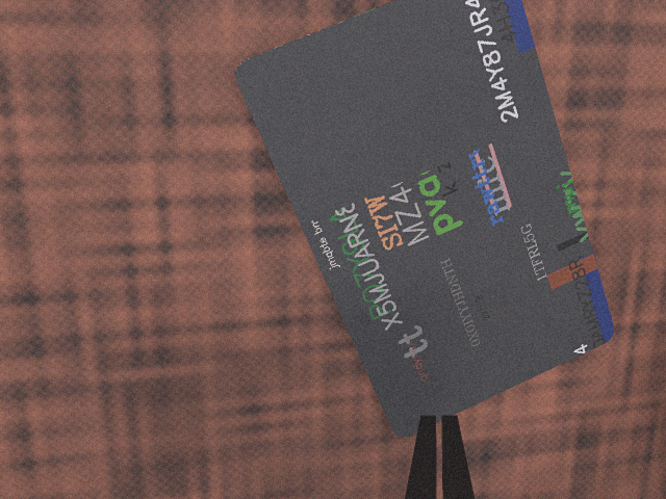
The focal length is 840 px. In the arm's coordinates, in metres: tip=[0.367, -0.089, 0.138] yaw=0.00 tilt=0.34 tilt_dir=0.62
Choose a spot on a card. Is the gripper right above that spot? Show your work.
Card: at (433, 199)
Spot straight below the gripper: (368, 295)
Error right in the picture ≈ 0.013 m
Error up in the picture ≈ 0.019 m
Picture right, in the arm's axes = (cos(yaw), sin(yaw)) = (cos(0.00), sin(0.00)) = (1.000, 0.000)
Picture up, in the arm's axes = (-sin(yaw), cos(yaw)) = (0.000, 1.000)
Move = error right × picture right + error up × picture up = 0.013 × (1.000, 0.000) + 0.019 × (0.000, 1.000) = (0.013, 0.019) m
Goal = tip + move = (0.367, -0.089) + (0.013, 0.019) = (0.380, -0.070) m
Distance to move = √(0.013² + 0.019²) = 0.023 m
Lined up (within 0.02 m)? 0.023 ≥ 0.02, so no
